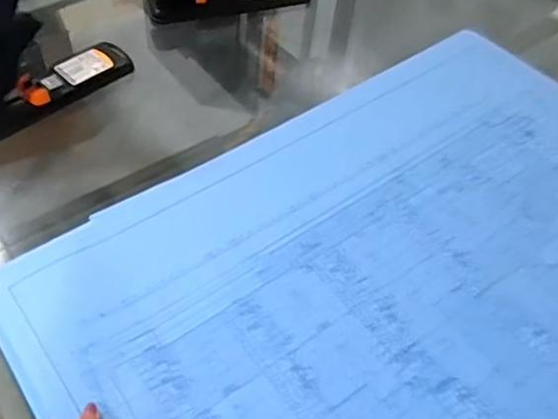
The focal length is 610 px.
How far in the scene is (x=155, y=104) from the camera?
6.612ft

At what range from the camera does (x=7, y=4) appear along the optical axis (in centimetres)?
76.9

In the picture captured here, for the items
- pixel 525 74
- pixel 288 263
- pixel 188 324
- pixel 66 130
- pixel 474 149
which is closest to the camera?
pixel 188 324

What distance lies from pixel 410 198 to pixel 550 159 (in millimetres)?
245

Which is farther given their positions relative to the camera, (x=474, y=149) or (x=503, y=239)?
(x=474, y=149)

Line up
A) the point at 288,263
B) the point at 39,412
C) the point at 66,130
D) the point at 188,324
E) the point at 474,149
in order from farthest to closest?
1. the point at 66,130
2. the point at 474,149
3. the point at 288,263
4. the point at 188,324
5. the point at 39,412

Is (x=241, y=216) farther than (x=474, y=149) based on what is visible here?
No

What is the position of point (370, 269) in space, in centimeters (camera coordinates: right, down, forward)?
(11.0, 7.2, 76.6)

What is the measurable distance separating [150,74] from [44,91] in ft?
3.80

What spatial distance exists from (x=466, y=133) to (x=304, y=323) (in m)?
0.42

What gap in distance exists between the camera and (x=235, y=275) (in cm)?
74.9

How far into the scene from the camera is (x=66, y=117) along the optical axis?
76.44 inches

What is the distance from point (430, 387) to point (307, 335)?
0.452ft

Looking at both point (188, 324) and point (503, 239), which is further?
point (503, 239)

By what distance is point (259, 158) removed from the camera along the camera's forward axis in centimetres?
86.9

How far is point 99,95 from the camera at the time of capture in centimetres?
197.6

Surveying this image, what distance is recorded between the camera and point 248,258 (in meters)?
0.77

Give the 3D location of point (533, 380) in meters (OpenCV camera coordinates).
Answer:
(0.270, 0.181, 0.695)

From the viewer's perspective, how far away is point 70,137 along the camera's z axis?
196.1 cm

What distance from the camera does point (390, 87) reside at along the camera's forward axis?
975 millimetres

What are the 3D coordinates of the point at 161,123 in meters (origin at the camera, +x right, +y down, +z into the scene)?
(-0.401, -0.293, 2.030)

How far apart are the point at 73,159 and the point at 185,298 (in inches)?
55.70

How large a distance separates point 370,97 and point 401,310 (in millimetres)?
369
